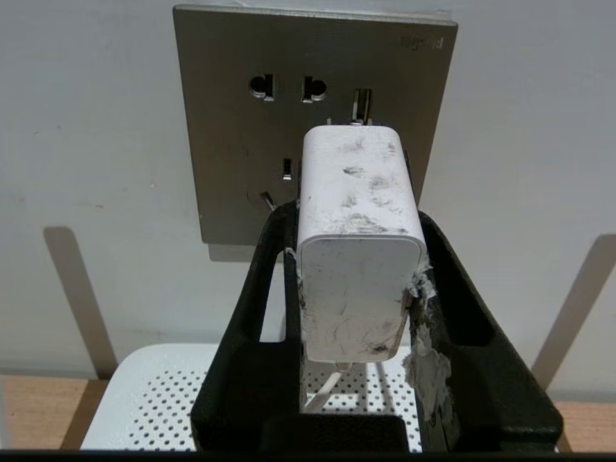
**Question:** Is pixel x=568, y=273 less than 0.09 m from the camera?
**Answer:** No

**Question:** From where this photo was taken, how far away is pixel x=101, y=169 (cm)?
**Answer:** It's about 16.4 cm away.

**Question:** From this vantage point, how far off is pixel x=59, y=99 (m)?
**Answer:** The camera is 0.151 m from pixel x=59, y=99.

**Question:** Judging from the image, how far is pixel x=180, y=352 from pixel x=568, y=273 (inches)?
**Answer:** That's roughly 7.7 in.

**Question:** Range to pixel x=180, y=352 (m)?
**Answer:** Close to 0.219 m.

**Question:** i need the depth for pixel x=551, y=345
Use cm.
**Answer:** The depth is 21.5 cm.

